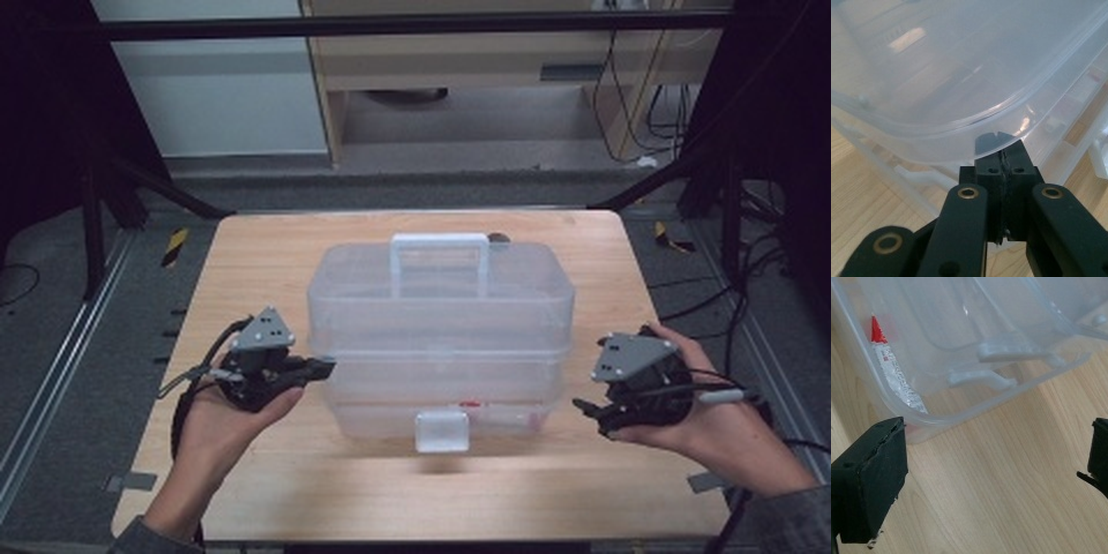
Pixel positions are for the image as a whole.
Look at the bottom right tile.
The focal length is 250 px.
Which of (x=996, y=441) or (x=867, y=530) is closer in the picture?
(x=867, y=530)

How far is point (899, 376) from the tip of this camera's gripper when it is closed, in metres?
0.150

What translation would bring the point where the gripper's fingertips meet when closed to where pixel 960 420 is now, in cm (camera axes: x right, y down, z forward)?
(-1.7, -0.3, 4.4)

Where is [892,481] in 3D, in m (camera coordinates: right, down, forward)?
(-0.026, 0.022, 0.085)

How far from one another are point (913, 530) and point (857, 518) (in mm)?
166

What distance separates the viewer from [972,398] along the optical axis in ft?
0.897

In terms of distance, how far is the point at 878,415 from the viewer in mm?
234

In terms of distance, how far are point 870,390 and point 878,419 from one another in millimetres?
29

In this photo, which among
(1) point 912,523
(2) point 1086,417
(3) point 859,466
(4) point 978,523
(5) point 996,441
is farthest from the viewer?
(2) point 1086,417

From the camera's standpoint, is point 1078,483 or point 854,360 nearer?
point 854,360

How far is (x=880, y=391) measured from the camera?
0.147 meters

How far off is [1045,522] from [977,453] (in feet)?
0.345

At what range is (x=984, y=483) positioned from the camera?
25.2cm

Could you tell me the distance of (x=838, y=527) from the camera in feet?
0.220

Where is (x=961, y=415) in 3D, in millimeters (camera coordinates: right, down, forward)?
(-4, 0, 153)

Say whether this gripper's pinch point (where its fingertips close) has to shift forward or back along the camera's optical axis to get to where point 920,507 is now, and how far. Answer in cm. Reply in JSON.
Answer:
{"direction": "forward", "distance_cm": 11.2}

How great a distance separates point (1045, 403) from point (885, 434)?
259mm

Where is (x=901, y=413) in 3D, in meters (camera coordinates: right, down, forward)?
(-0.039, -0.001, 0.144)

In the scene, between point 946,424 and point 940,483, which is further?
point 940,483

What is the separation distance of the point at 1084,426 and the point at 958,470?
184 mm

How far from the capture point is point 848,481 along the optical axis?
0.064 m

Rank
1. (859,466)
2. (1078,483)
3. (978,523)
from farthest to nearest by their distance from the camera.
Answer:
(1078,483), (978,523), (859,466)

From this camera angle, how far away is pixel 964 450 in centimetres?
25.4

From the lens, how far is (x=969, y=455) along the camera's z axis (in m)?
0.255

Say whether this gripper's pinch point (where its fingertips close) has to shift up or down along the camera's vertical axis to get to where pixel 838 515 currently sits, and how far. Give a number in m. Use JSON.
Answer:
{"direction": "down", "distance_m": 0.019}

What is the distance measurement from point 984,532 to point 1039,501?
7.1 centimetres

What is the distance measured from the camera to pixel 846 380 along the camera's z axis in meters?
0.232
